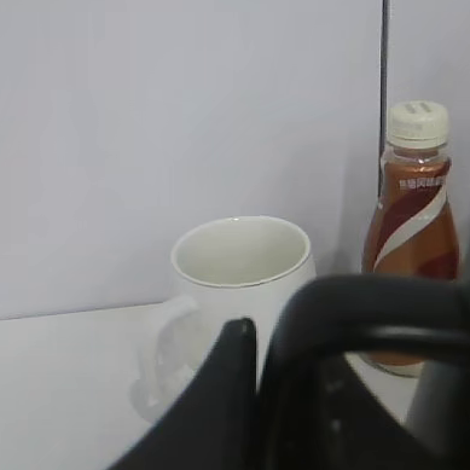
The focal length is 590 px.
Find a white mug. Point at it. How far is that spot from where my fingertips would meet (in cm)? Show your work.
Where the fingertips would meet: pixel (273, 380), depth: about 12.0 cm
White mug: pixel (239, 267), depth: about 37.9 cm
Ahead = object depth - fingertip depth = 37.9 - 12.0 = 25.9 cm
Right of the fingertips: about -1.5 cm
Down from the fingertips: about 0.5 cm
Distance = sqrt(ahead^2 + right^2 + down^2) = sqrt(25.9^2 + (-1.5)^2 + 0.5^2) = 25.9 cm
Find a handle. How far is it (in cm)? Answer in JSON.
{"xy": [334, 454], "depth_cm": 7.3}
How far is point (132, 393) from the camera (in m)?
0.364
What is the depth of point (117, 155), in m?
0.403
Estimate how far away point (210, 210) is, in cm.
42.9
